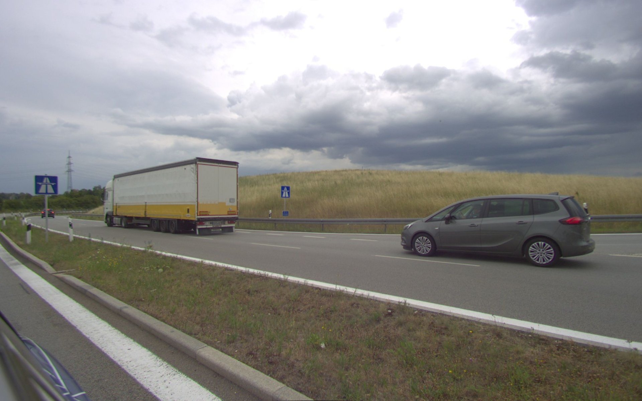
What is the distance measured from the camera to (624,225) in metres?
6.57

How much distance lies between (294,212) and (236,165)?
11.5 m

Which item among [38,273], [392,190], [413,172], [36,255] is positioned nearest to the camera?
[38,273]

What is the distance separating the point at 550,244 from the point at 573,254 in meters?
0.44

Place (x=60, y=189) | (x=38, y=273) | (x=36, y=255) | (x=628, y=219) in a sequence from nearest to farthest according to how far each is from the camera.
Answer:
(x=628, y=219)
(x=38, y=273)
(x=36, y=255)
(x=60, y=189)

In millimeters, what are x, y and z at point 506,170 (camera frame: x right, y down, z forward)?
(23896, -3493, 41818)

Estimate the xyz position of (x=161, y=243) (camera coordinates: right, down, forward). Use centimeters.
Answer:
(-657, 182, 1412)

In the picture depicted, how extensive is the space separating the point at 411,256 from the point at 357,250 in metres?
2.08

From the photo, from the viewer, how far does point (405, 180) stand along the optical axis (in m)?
36.0

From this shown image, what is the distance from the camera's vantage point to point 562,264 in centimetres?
748

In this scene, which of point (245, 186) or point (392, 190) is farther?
point (392, 190)

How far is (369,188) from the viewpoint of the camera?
33.2 meters

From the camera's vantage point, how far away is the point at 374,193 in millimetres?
29709

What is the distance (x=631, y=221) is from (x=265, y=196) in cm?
3315

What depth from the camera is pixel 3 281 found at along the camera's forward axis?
22.3 feet

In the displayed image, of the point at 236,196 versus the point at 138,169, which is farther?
the point at 138,169

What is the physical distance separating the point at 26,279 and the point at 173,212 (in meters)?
12.5

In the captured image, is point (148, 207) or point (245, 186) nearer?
point (245, 186)

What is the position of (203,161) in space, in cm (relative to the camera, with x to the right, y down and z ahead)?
(-563, -184, 1668)

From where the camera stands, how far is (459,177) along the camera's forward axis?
3774 cm

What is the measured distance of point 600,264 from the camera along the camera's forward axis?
6740 millimetres

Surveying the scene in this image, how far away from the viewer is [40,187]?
14.6 metres

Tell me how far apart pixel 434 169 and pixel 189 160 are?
34.9 m
